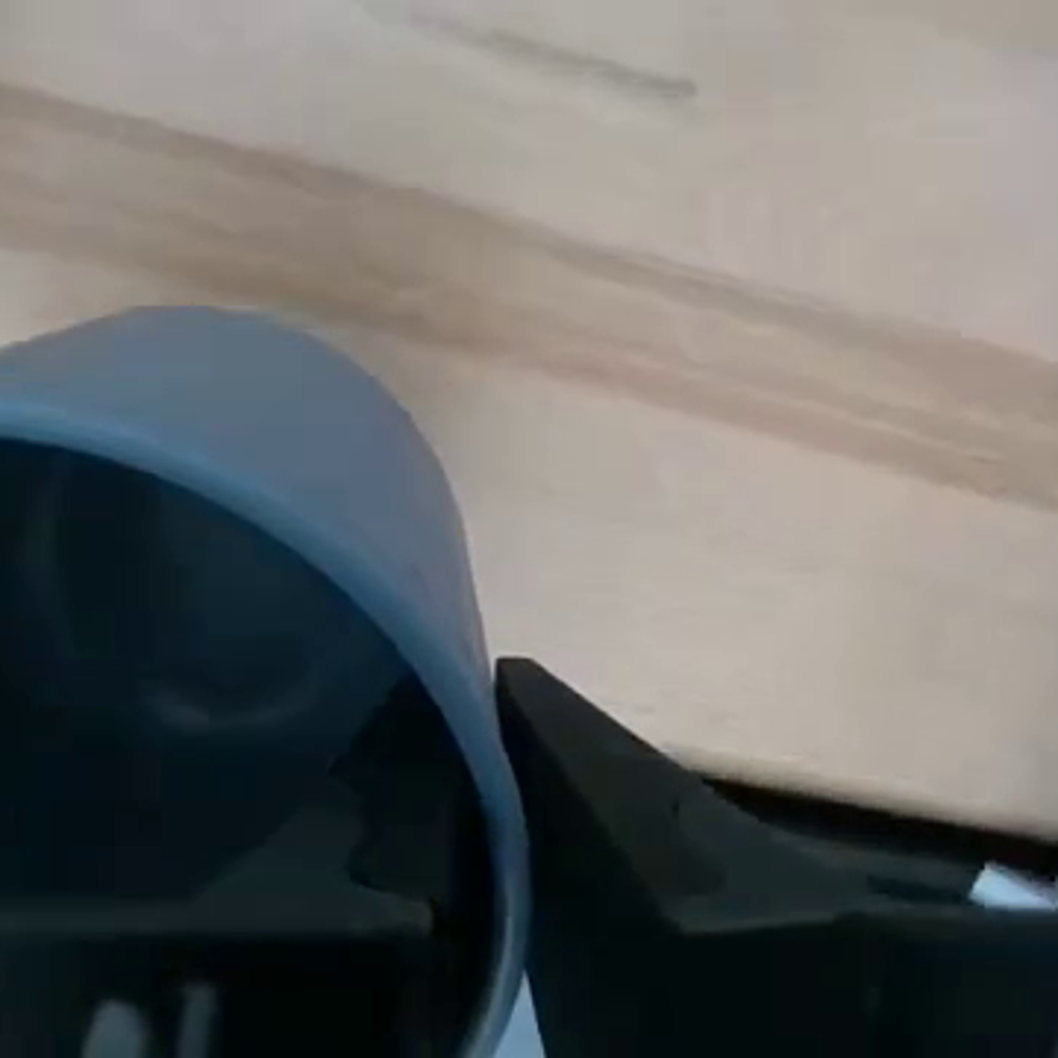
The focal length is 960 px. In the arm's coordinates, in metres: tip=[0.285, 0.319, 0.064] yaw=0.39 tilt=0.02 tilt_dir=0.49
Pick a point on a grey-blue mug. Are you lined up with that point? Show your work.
Grey-blue mug: at (92, 553)
Going straight down, the gripper lands at: (447, 489)
Offset right in the image ≈ -0.059 m
Offset up in the image ≈ -0.003 m
Image right, in the arm's axes = (cos(yaw), sin(yaw)) = (cos(0.39), sin(0.39)) = (0.925, 0.380)
Image up, in the arm's axes = (-sin(yaw), cos(yaw)) = (-0.380, 0.925)
Move = offset right × image right + offset up × image up = -0.059 × (0.925, 0.380) + (-0.003) × (-0.380, 0.925) = (-0.053, -0.025) m
New position = tip + move = (0.285, 0.319) + (-0.053, -0.025) = (0.232, 0.294) m
Length of the move = √((-0.053)² + (-0.025)²) = 0.059 m
Lined up (within 0.02 m)? 0.059 ≥ 0.02, so no
